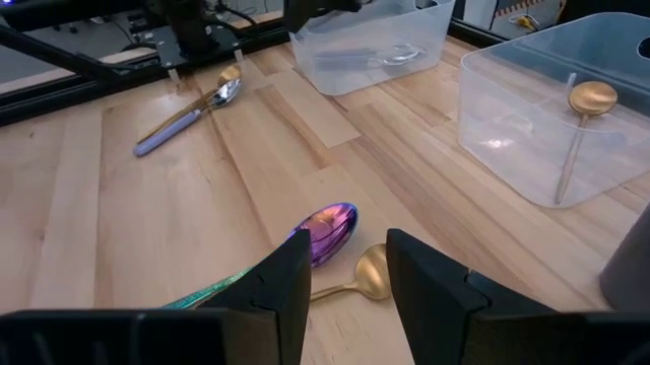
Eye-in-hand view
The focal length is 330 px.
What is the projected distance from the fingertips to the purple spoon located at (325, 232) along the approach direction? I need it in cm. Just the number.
11.3

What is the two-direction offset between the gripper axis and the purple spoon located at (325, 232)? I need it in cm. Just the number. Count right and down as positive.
-0.9, 6.0

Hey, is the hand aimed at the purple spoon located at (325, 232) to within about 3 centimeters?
nope

